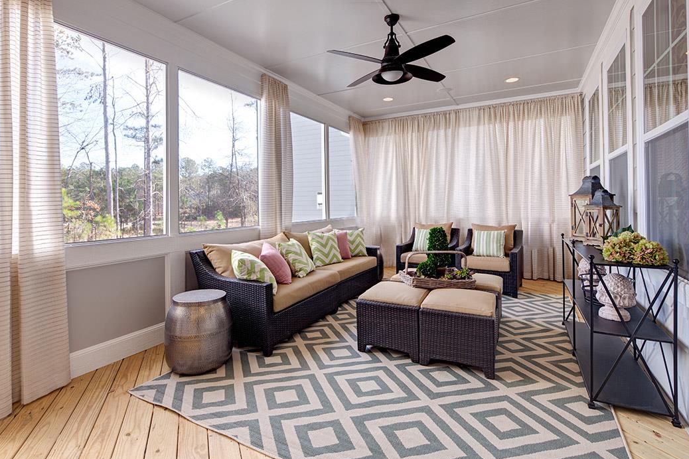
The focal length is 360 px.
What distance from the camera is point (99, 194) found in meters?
2.64

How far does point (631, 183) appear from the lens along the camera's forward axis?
2.67 meters

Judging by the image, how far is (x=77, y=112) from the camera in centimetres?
248

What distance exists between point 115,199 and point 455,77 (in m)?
3.88

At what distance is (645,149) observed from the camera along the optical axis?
2350mm

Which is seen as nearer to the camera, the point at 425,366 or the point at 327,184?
the point at 425,366

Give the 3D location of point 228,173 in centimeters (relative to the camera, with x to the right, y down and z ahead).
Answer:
(-121, -59, 375)

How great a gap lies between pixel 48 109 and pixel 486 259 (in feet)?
14.5

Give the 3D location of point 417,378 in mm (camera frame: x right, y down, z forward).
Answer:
(473, 971, 2361)

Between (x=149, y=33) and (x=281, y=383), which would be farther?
(x=149, y=33)

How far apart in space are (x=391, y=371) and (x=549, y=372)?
1.04m

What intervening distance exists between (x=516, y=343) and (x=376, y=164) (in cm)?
410

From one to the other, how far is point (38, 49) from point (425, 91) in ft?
13.4

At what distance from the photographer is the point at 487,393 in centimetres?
216

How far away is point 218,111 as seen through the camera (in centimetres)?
365

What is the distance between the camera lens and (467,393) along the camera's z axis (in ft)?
7.12

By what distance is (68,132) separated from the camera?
2.44 m

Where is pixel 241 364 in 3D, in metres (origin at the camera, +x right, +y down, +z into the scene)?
(-0.74, 0.97, 2.59)

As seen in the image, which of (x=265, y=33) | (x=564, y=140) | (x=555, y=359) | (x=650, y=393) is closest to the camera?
(x=650, y=393)

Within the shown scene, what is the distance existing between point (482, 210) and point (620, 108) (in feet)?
8.77

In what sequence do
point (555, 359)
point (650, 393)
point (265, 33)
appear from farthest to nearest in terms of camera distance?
point (265, 33) → point (555, 359) → point (650, 393)

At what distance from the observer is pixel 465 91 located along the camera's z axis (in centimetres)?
499

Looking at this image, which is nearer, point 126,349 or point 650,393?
point 650,393
